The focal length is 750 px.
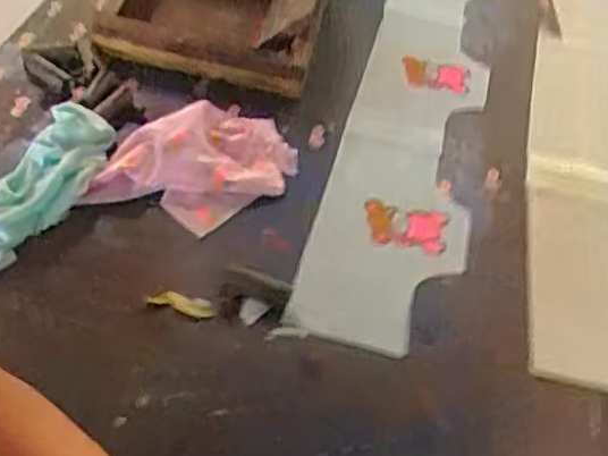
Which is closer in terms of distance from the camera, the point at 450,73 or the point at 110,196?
the point at 110,196

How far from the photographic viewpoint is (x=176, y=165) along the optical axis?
778 millimetres

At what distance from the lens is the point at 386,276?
74.9 centimetres

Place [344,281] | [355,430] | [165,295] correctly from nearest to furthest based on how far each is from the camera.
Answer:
1. [355,430]
2. [165,295]
3. [344,281]

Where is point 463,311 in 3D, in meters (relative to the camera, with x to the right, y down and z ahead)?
(0.151, 0.079, 0.719)

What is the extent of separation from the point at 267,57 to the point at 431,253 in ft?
1.03

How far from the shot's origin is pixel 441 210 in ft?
2.64

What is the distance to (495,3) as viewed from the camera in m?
1.11

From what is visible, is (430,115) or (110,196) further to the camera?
(430,115)

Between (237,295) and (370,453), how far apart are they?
18.4cm

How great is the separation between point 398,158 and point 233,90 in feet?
0.72

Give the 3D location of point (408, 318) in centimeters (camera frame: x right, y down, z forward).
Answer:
(9.9, 8.5, 71.4)

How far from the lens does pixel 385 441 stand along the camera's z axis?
0.61m

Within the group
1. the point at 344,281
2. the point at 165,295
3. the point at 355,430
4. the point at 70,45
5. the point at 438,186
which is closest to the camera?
the point at 355,430

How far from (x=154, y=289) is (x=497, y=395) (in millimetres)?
315

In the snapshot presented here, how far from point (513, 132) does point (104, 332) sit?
58.1 cm

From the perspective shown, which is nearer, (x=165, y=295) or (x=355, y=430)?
(x=355, y=430)

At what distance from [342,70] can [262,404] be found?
458 millimetres

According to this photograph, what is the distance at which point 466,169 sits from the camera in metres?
0.85

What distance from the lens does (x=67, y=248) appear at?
28.24 inches

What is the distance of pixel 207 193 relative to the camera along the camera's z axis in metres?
0.77

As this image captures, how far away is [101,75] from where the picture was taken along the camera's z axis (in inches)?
35.03

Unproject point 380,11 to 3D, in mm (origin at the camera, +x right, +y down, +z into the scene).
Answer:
(106, -301, 1047)
